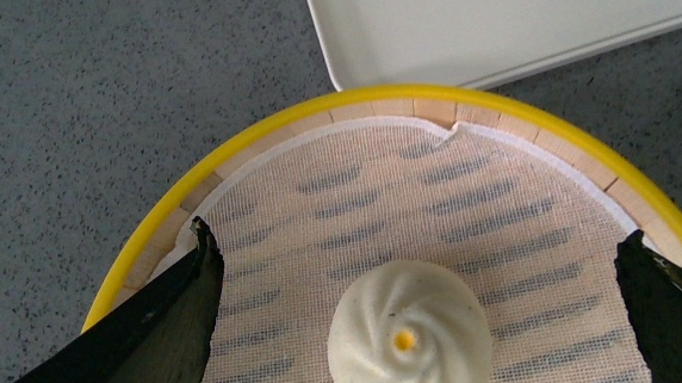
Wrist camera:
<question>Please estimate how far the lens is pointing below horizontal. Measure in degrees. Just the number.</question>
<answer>66</answer>
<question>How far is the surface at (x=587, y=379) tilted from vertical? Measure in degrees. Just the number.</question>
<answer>88</answer>
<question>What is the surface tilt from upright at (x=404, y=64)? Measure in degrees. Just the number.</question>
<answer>88</answer>
